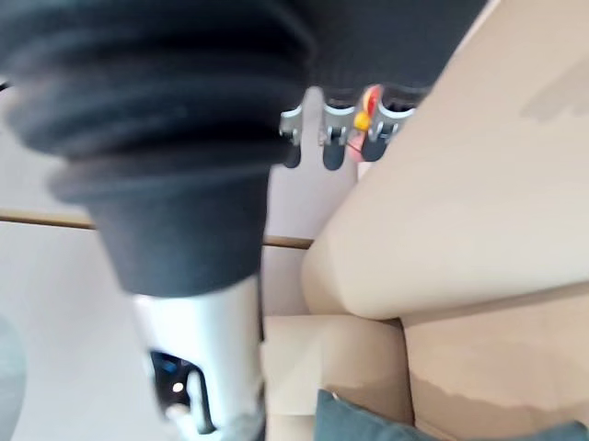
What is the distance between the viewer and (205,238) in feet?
0.234

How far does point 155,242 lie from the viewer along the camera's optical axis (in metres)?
0.067

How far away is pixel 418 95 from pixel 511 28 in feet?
0.648

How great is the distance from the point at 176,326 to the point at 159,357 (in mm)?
14

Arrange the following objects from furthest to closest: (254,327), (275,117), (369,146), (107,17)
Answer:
(369,146), (254,327), (275,117), (107,17)

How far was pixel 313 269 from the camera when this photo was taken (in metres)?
0.776

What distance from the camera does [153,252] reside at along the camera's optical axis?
6.9 centimetres

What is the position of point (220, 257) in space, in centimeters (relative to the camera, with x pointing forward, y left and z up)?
(7.6, 1.8, -0.7)

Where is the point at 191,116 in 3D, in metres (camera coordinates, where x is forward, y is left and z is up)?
(0.054, 0.019, 0.023)

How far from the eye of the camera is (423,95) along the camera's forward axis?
92 mm

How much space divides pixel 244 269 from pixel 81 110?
54 millimetres

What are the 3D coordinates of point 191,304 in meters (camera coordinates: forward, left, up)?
(0.079, 0.027, -0.021)

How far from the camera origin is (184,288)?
76mm

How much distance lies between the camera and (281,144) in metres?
0.067

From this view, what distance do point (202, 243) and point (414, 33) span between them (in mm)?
73

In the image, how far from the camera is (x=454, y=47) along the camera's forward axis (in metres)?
0.069

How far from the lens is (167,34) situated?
48 mm

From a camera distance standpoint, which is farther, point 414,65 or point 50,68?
point 414,65

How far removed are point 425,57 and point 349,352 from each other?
62.0cm

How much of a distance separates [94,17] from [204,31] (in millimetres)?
17

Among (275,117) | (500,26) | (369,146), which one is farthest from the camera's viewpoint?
(500,26)

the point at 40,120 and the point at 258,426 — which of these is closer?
the point at 40,120

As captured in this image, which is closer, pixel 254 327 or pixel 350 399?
pixel 254 327
